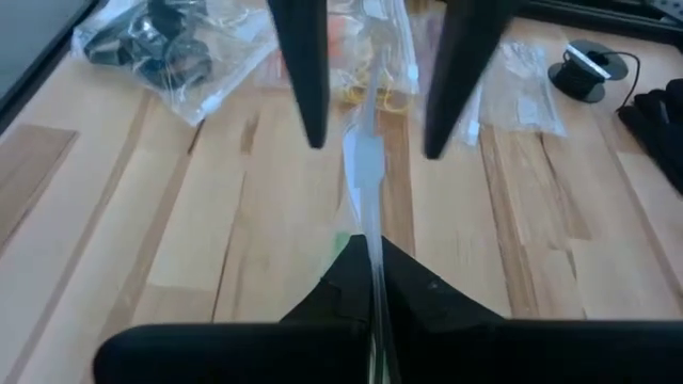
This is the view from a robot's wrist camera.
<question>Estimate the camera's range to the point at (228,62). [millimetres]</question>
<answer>Approximately 317 mm.</answer>
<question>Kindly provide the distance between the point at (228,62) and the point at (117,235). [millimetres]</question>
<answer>About 177 mm.</answer>
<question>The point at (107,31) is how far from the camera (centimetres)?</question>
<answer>31.1 cm, roughly.</answer>
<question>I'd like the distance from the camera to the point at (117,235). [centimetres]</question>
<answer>About 23.4 cm.</answer>
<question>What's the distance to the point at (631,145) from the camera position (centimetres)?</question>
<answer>It's about 36.1 cm away.</answer>
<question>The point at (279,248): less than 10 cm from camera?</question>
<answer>No.</answer>
